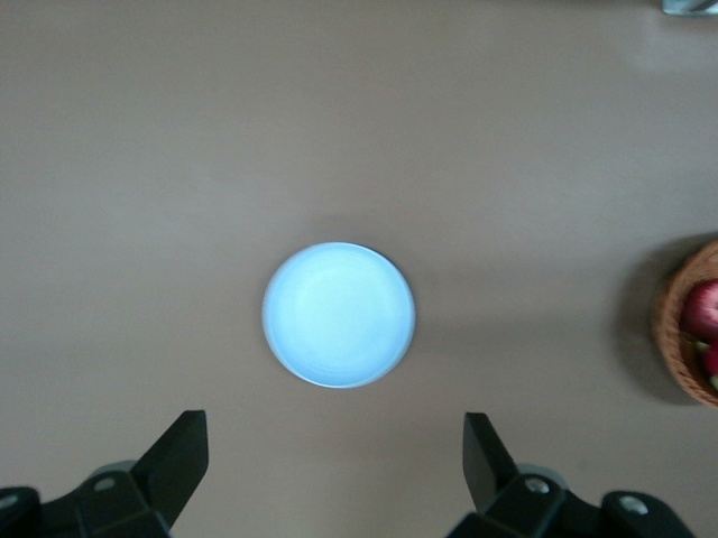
the blue plate width estimate (m) ... 0.205
